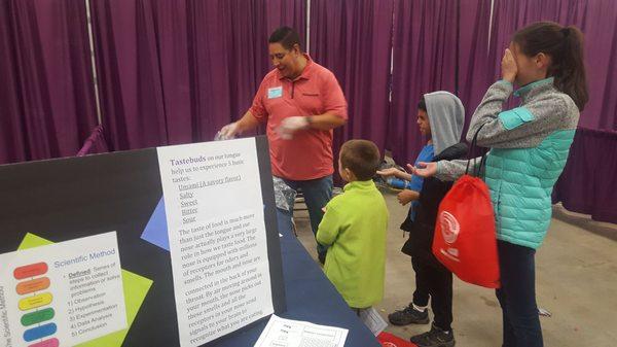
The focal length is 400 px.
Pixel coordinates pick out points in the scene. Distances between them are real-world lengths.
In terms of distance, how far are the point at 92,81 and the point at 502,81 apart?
3.12 meters

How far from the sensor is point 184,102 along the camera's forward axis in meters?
3.55

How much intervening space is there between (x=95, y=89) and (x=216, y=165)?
3.09 metres

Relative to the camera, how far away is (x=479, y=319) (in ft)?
7.16

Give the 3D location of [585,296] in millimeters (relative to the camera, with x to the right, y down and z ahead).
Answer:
(1681, 742, 2436)

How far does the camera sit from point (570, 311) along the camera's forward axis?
2.27 m

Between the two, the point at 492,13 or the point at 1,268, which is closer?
the point at 1,268

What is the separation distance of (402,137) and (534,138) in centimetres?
318

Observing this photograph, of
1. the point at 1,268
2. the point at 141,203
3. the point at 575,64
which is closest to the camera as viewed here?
the point at 1,268

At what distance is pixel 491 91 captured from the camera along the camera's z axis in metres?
1.39

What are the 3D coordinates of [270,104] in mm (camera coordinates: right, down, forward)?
(-217, -398, 2322)

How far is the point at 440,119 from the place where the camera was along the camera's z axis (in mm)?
1746

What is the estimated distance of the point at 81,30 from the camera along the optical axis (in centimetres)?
314

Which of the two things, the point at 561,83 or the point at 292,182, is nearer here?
the point at 561,83

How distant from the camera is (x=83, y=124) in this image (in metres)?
3.33

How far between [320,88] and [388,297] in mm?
1286

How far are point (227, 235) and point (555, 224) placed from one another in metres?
3.77

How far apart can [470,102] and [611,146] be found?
4.93ft

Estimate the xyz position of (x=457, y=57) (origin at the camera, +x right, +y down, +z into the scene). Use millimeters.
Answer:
(1635, -1279, 4418)

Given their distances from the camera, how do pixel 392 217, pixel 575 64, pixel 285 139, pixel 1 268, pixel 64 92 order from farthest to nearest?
pixel 392 217 → pixel 64 92 → pixel 285 139 → pixel 575 64 → pixel 1 268

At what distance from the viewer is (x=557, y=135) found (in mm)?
1262

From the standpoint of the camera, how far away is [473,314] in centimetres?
222
